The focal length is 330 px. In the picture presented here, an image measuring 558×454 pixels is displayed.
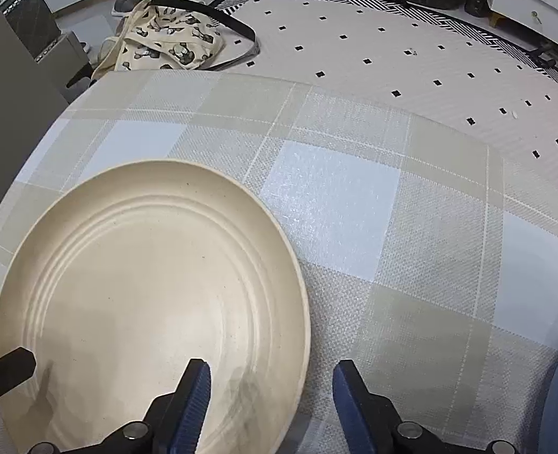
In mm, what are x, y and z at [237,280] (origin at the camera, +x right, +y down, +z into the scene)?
(-22, 28, 171)

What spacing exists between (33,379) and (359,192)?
236 mm

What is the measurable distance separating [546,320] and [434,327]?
81mm

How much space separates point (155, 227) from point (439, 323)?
17.2 cm

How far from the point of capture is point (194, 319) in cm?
16.3

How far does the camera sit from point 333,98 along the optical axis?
8.95 inches

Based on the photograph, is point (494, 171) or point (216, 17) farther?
point (216, 17)

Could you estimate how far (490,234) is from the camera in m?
0.169

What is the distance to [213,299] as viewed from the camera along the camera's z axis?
0.548 feet

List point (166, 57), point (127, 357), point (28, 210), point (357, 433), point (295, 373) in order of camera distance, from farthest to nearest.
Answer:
point (166, 57) > point (28, 210) > point (127, 357) > point (295, 373) > point (357, 433)

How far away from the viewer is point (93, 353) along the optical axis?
15.9 centimetres

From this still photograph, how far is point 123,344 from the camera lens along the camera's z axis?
16.0 cm

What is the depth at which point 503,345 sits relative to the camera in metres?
0.139

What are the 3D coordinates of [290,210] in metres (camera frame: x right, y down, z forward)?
(0.007, -0.010, 0.187)

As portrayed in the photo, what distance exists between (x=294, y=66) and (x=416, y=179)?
2.420 feet

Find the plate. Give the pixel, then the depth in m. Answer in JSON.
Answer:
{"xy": [154, 334], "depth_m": 0.161}

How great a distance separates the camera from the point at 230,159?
0.210 metres

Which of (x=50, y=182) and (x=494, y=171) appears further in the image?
(x=50, y=182)
